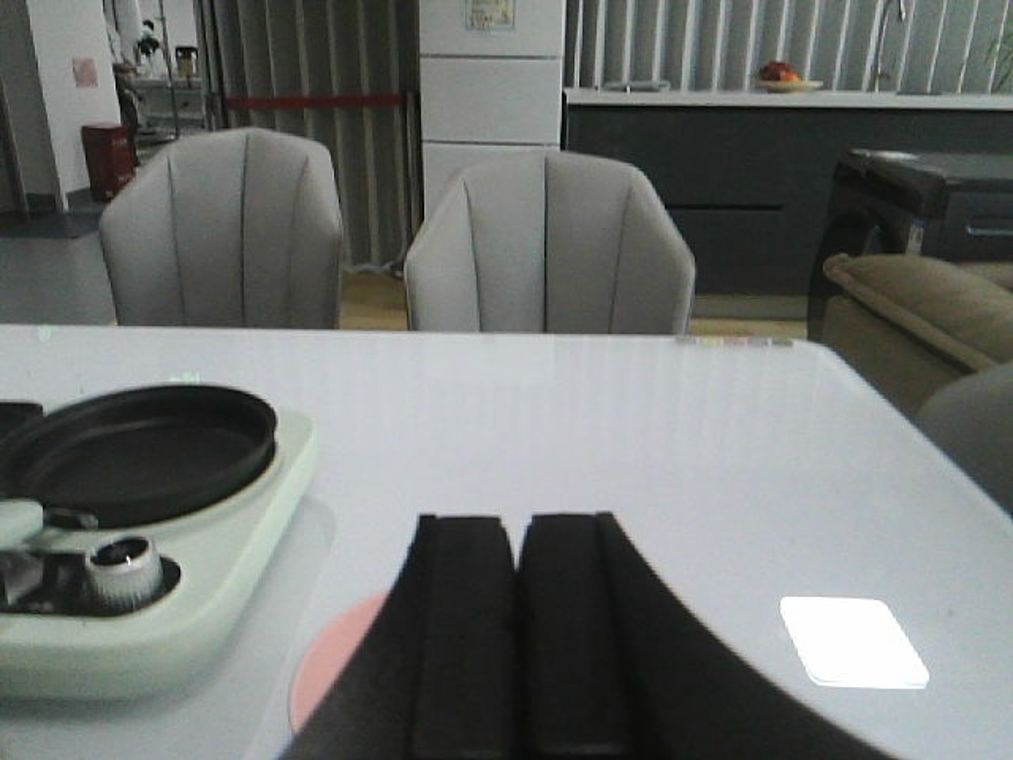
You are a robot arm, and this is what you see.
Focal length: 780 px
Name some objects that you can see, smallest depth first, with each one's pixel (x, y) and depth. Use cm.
pink round plate: [326, 657]; 35.8 cm
black frying pan: [146, 455]; 52.8 cm
gray upholstered chair: [969, 418]; 69.9 cm
gray upholstered chair: [540, 241]; 138.1 cm
gray upholstered chair: [238, 227]; 160.3 cm

